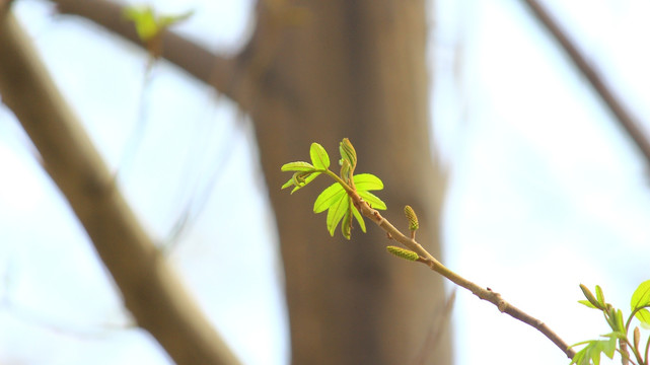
### How wide must the gripper open to fit around the green sprout at (339, 188) (inches)? A rough figure will do. Number only.
2

### So how long's the young leaf at (337, 213) (inches)? A rough figure will do. Number only.
1

### How far away from the viewer does the young leaf at (337, 213) sit (inches)? A rough figure will do. Number only.
21

